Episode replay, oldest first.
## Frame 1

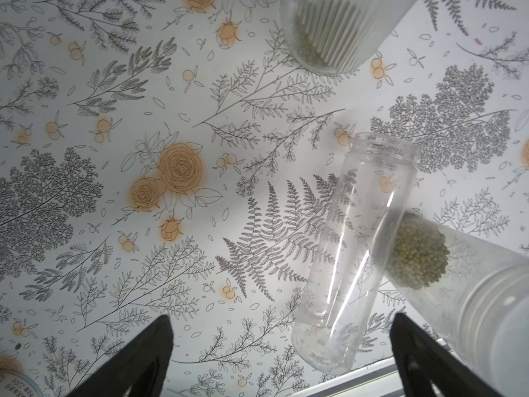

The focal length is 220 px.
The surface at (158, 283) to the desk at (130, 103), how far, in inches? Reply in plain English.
The estimated distance from the desk at (130, 103) to the surface at (158, 283) is 6.4 inches.

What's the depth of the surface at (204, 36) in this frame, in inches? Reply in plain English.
From where the picture was taken, the surface at (204, 36) is about 7.8 inches away.

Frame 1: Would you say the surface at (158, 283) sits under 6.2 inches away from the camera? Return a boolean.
False

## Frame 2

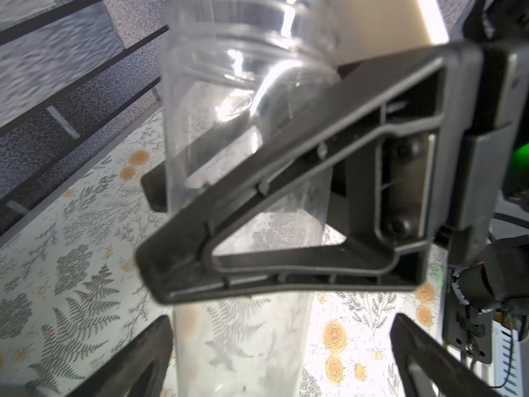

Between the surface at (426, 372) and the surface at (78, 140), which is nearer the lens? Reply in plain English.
Between the surface at (426, 372) and the surface at (78, 140), the nearer to the camera turns out to be the surface at (426, 372).

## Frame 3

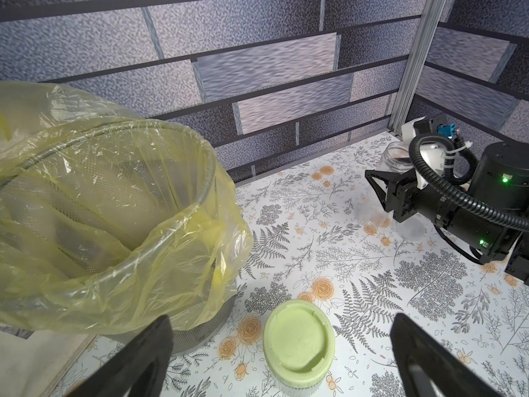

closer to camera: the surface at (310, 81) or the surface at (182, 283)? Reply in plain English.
Between the surface at (310, 81) and the surface at (182, 283), the one that comes first in depth is the surface at (182, 283).

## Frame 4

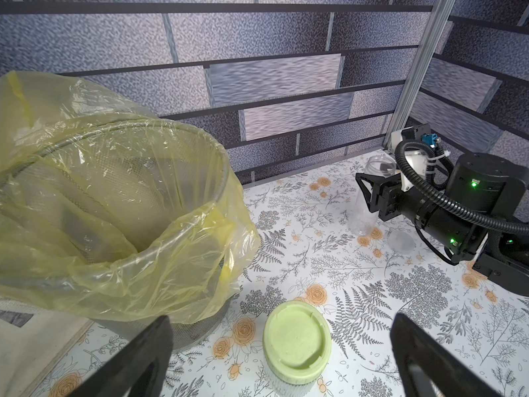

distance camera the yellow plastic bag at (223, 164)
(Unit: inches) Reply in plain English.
The yellow plastic bag at (223, 164) appears at a camera distance of 10.3 inches.

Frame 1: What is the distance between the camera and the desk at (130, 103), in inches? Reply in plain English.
From where the picture was taken, the desk at (130, 103) is about 8.3 inches away.

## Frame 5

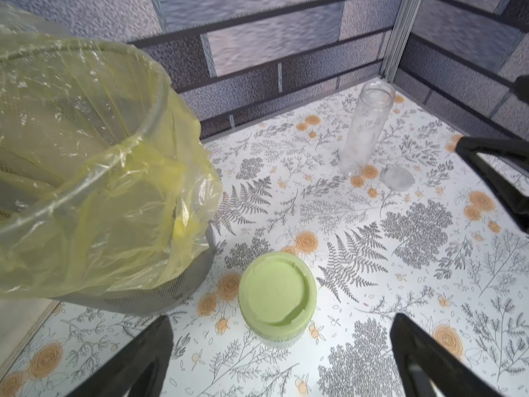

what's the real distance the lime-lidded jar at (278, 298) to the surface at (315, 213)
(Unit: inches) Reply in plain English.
The vector from the lime-lidded jar at (278, 298) to the surface at (315, 213) has a length of 9.2 inches.

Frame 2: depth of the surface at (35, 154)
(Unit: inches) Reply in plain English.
The surface at (35, 154) appears at a camera distance of 17.0 inches.

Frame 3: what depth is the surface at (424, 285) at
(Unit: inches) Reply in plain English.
From the lens, the surface at (424, 285) is about 15.7 inches away.

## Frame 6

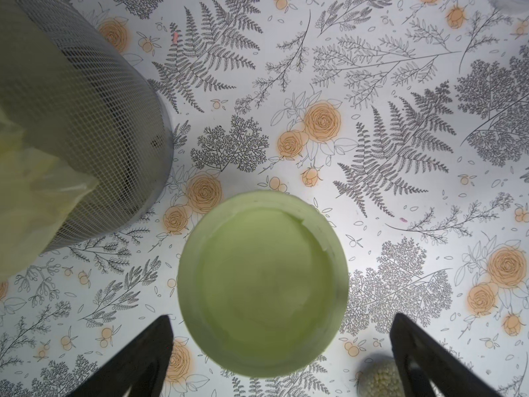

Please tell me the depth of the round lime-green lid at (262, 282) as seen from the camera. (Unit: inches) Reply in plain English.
Looking through the camera, the round lime-green lid at (262, 282) is about 4.2 inches away.

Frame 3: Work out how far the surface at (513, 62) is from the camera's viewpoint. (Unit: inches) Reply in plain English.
Along the camera's viewing axis, the surface at (513, 62) is 18.3 inches out.

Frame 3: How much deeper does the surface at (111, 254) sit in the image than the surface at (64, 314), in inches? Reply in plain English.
Subtracting the depth of the surface at (64, 314) from that of the surface at (111, 254) gives 7.2 inches.

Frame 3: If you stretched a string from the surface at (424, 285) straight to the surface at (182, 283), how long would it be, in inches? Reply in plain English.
The vector from the surface at (424, 285) to the surface at (182, 283) has a length of 16.8 inches.

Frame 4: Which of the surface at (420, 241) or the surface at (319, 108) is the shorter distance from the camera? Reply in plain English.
Comparing the surface at (420, 241) with the surface at (319, 108), the nearer to the camera is the surface at (420, 241).

